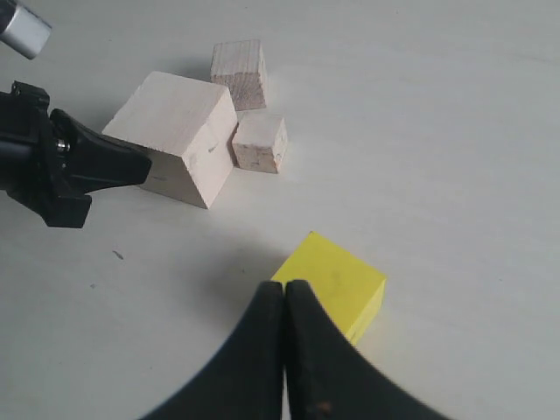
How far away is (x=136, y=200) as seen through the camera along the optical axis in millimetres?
416

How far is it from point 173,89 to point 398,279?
0.245 meters

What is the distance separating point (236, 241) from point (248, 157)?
0.079 m

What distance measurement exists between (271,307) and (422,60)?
0.428 metres

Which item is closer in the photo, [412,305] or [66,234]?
[412,305]

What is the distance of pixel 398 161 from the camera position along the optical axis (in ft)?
1.300

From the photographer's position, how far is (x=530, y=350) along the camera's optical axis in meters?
0.299

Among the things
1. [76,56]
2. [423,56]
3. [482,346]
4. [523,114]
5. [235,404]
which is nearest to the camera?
[235,404]

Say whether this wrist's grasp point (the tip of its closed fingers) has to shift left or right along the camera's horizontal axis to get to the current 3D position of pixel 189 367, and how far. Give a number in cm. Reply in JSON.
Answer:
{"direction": "left", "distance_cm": 6.8}

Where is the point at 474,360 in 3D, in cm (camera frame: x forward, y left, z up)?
(30.0, -13.5, -11.5)

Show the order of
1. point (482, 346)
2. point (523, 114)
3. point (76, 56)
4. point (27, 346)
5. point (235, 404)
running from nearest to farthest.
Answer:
point (235, 404)
point (482, 346)
point (27, 346)
point (523, 114)
point (76, 56)

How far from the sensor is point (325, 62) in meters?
0.482

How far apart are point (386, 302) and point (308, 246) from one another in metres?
0.084

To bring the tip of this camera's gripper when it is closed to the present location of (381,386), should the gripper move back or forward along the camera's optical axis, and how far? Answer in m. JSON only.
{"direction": "back", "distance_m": 0.051}

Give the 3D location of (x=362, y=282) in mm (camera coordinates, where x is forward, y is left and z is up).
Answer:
(276, -54, -57)

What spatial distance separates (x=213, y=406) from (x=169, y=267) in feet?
1.056

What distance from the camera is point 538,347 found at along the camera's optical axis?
29.9cm

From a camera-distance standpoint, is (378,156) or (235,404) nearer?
(235,404)

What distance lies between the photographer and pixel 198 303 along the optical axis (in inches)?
13.83

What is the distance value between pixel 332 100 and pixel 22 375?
367 millimetres

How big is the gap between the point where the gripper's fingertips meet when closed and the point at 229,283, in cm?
24.3

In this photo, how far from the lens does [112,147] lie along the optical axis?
0.316 m

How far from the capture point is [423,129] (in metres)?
0.412

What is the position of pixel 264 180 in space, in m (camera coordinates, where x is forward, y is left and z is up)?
(0.407, 0.013, 0.012)

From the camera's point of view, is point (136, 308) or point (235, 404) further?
point (136, 308)

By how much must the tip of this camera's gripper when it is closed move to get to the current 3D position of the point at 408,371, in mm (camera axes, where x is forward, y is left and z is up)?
(182, -89, -90)

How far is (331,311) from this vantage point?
0.269 metres
